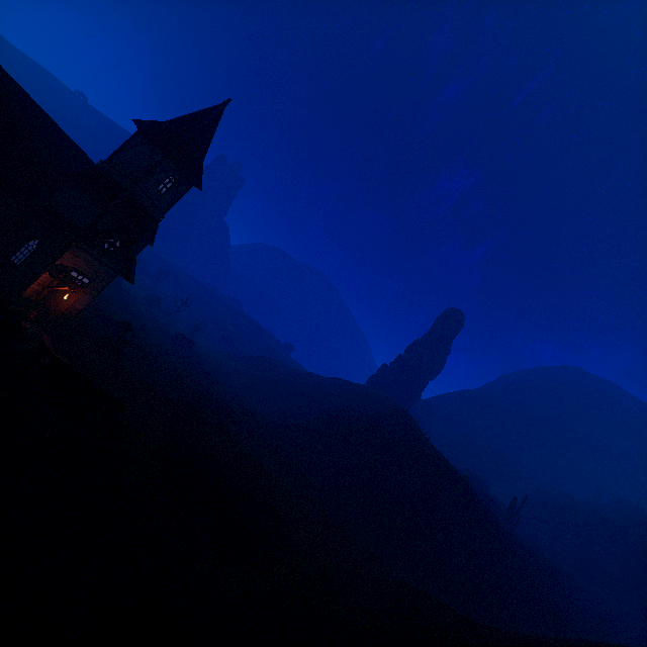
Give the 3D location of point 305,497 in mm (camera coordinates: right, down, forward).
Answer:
(-1410, 13898, 25781)

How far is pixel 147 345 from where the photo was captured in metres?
34.6

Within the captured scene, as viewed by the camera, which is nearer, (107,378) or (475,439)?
(107,378)

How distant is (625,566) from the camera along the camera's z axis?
39.8 meters

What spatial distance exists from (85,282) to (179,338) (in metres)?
28.4

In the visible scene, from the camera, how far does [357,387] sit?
190 ft

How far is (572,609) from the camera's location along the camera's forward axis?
1211 inches

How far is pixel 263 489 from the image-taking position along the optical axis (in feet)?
68.7

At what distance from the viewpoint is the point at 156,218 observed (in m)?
23.1

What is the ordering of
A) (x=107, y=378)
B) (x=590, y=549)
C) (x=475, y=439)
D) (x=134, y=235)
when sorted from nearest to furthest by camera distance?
(x=107, y=378) → (x=134, y=235) → (x=590, y=549) → (x=475, y=439)

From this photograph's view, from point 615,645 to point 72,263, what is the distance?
38.5 m

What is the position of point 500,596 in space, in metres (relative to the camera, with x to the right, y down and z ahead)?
(14.52, 22.37, 26.47)

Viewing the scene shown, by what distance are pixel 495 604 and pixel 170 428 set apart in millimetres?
28956

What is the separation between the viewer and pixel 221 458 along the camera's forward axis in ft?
68.0

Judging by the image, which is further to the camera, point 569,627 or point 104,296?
point 104,296

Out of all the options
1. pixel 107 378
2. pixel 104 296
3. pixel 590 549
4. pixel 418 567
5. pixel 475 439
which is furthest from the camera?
pixel 475 439

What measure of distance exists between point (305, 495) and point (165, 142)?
91.4ft

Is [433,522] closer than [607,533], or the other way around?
[433,522]

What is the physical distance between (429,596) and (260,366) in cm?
5165

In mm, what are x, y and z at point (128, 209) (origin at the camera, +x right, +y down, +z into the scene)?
(-12407, -7251, 20625)

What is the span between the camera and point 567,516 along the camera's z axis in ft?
161

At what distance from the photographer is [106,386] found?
59.4ft

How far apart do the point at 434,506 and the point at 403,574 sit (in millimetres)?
7379
